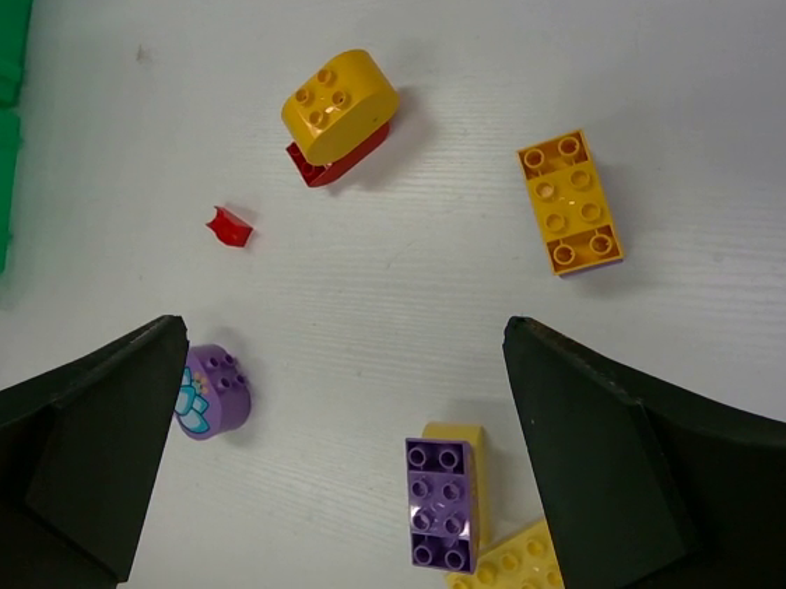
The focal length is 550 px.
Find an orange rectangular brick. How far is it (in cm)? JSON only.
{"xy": [572, 202], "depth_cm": 25.1}
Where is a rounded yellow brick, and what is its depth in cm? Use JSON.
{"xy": [340, 107], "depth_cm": 28.8}
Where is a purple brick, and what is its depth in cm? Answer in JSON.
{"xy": [441, 502], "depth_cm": 26.9}
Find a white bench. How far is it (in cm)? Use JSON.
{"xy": [361, 2], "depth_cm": 35.3}
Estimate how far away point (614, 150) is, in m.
0.281
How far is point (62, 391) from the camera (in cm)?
9.3
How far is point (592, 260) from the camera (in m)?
0.249
